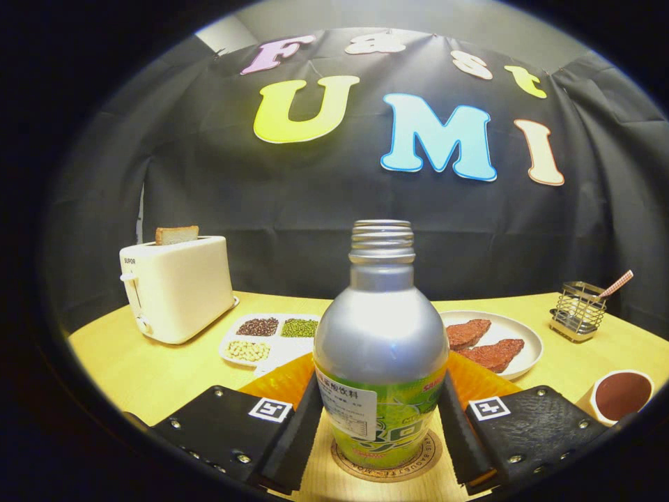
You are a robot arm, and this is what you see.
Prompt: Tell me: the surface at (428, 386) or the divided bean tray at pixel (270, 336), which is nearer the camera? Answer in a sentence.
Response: For the surface at (428, 386) versus the divided bean tray at pixel (270, 336), closer to the camera is the surface at (428, 386).

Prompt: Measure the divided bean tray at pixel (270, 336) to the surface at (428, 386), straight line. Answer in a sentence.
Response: The vector from the divided bean tray at pixel (270, 336) to the surface at (428, 386) has a length of 26.4 centimetres.

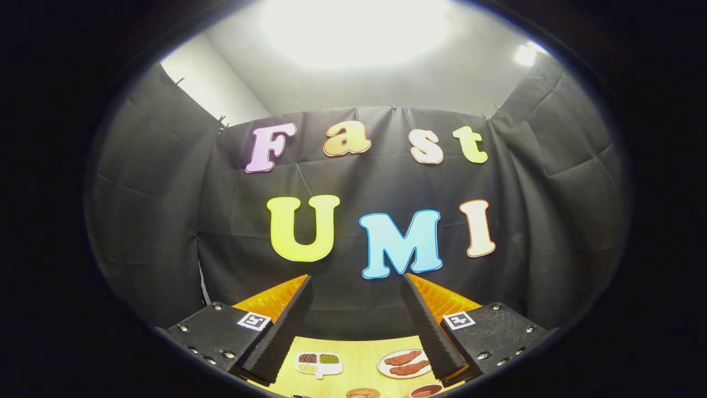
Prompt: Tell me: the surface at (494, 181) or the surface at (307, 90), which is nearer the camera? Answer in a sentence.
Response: For the surface at (494, 181) versus the surface at (307, 90), closer to the camera is the surface at (494, 181).

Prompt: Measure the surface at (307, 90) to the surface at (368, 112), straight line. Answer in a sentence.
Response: The vector from the surface at (307, 90) to the surface at (368, 112) has a length of 136.8 centimetres.

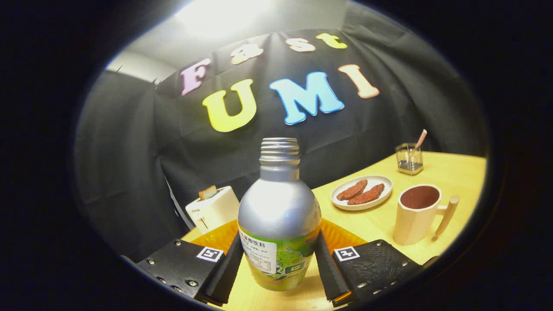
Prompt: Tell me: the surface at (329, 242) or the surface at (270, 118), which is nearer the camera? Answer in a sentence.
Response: For the surface at (329, 242) versus the surface at (270, 118), closer to the camera is the surface at (329, 242).

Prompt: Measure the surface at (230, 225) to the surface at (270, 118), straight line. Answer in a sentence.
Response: The vector from the surface at (230, 225) to the surface at (270, 118) has a length of 60.8 centimetres.

